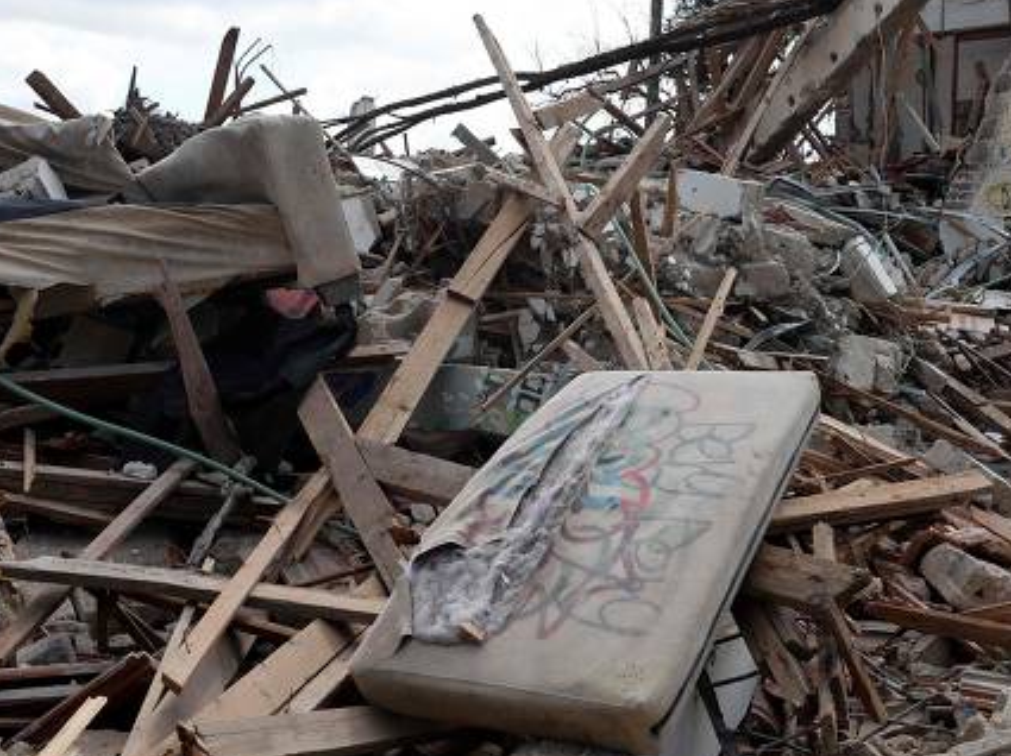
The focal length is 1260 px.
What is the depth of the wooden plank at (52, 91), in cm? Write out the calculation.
Edges: (29, 71), (72, 119)
True size: about 33.9 cm
Size in pixels = sqrt((72 - 29)^2 + (119 - 71)^2) = 64 px
Distance from the camera = focal length * true size / size in pixels = 1260 * 33.9 / 64 = 667.4 cm
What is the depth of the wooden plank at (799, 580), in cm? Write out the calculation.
Edges: (750, 568), (858, 597)
True size: about 32.0 cm
Size in pixels = sqrt((858 - 750)^2 + (597 - 568)^2) = 112 px
Distance from the camera = focal length * true size / size in pixels = 1260 * 32.0 / 112 = 360.0 cm
